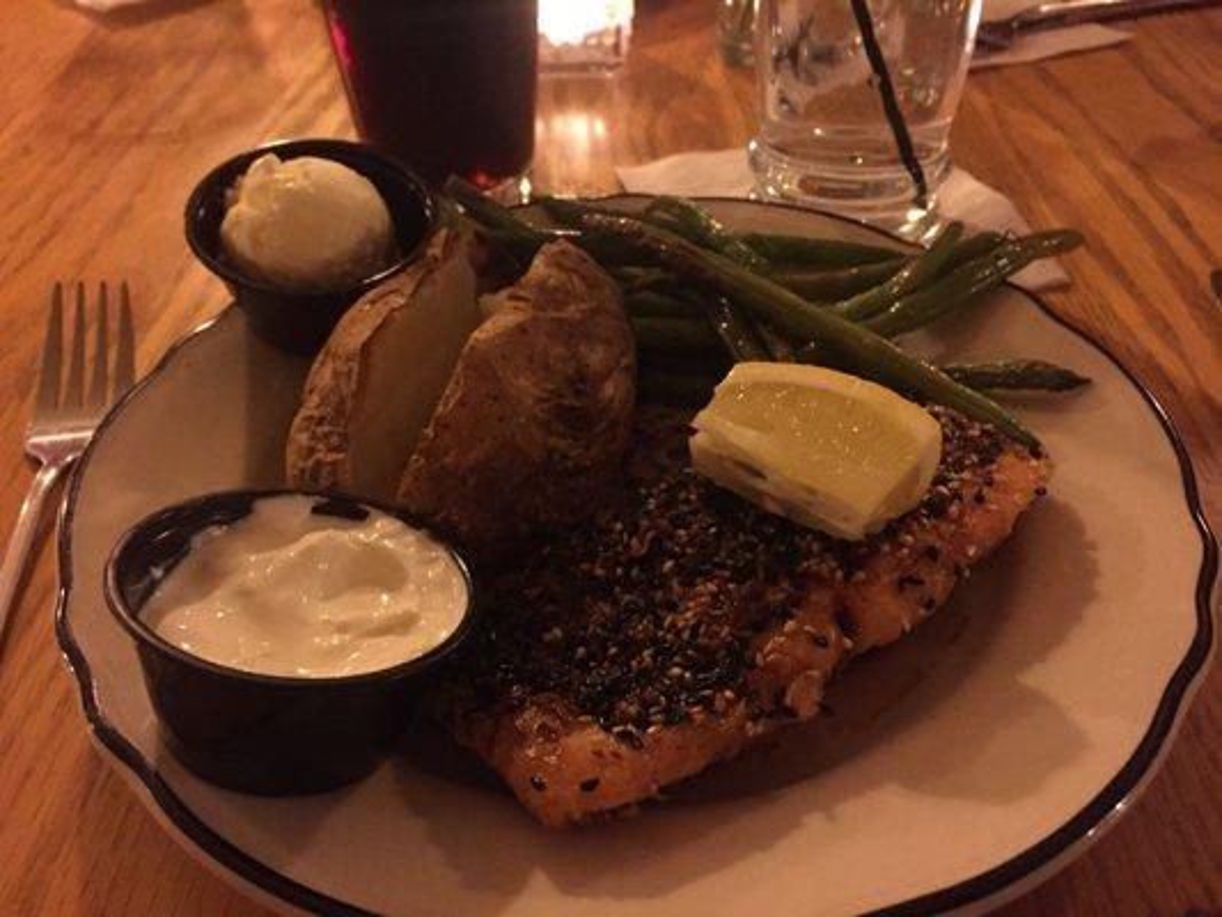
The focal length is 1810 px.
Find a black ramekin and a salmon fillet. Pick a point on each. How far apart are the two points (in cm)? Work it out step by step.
Black ramekin: pixel (253, 702), depth: about 35.0 cm
Salmon fillet: pixel (702, 624), depth: about 39.7 cm
Gap in the image plane: about 9.0 cm
Depth gap = 39.7 - 35.0 = 4.7 cm
Distance = sqrt(gap in the image plane^2 + depth gap^2) = sqrt(9.0^2 + 4.7^2) = 10.2 cm
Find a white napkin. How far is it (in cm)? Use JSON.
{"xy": [741, 182], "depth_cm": 60.5}
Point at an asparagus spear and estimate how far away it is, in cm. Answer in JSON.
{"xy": [817, 326], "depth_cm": 46.3}
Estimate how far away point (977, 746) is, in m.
0.375
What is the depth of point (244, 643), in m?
0.360
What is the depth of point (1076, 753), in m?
0.364
